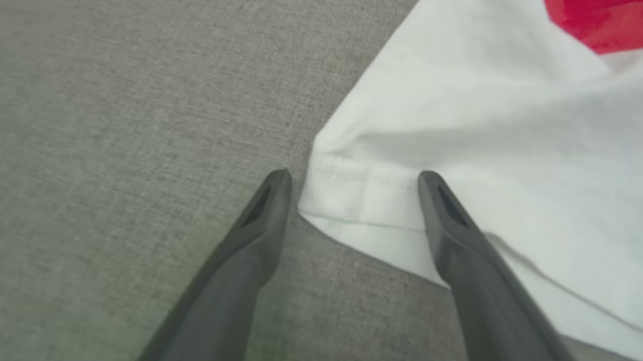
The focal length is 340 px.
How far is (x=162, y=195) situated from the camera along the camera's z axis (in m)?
0.12

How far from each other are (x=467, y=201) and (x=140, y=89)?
0.414ft

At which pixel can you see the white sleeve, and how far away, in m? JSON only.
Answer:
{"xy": [547, 194], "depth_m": 0.097}

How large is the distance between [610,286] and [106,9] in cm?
22.4

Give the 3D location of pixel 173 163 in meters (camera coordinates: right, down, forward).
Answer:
(-0.049, -0.006, 0.120)

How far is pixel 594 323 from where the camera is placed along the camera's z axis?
0.281ft

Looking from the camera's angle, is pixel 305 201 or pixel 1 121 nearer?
pixel 305 201

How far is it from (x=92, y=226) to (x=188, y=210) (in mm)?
30

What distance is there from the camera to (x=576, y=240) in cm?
9.2

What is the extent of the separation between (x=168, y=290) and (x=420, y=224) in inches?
2.99

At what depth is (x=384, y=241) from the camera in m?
0.10

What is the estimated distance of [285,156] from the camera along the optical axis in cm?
11.6

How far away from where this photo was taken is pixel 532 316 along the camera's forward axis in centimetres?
5.9

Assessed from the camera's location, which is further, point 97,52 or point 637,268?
point 97,52

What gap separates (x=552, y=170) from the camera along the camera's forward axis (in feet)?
0.32

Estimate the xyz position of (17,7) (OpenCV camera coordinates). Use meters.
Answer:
(-0.147, -0.083, 0.168)

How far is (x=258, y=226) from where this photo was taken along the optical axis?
8.2 centimetres
